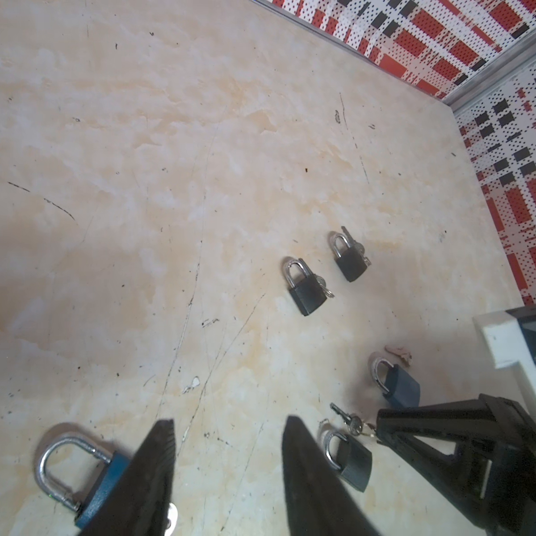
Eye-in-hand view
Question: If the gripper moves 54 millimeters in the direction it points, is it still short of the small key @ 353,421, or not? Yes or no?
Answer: yes

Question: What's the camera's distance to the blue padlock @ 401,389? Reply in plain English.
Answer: About 306 millimeters.

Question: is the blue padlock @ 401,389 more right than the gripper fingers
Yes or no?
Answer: yes

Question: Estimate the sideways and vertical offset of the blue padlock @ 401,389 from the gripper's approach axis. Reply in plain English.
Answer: Shift 179 millimeters to the right and 155 millimeters down.

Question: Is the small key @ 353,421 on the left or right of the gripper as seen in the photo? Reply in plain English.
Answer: Right!

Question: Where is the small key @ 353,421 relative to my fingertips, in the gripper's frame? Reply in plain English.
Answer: The hand-frame displacement from the fingertips to the small key @ 353,421 is 120 millimeters to the right, 161 millimeters down and 129 millimeters forward.

